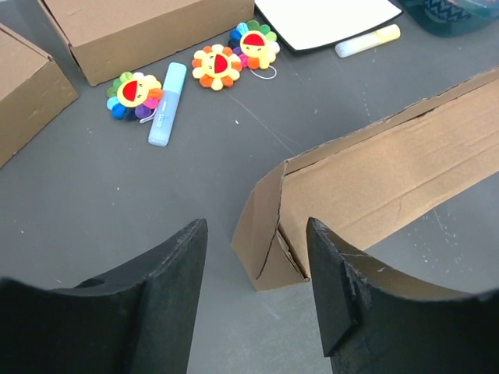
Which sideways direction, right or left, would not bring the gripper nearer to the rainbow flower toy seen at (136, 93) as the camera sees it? Right
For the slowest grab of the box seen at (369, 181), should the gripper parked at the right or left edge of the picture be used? Left
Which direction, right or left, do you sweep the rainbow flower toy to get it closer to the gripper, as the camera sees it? Right
